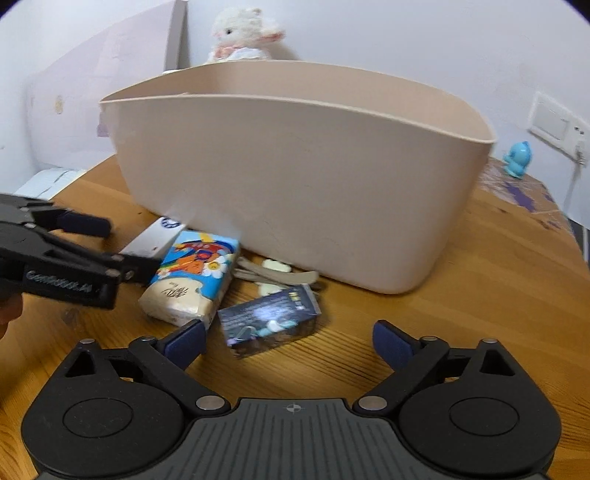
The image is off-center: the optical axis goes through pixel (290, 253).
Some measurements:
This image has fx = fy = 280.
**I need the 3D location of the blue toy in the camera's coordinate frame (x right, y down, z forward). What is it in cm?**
39.1, -17.7, 33.2

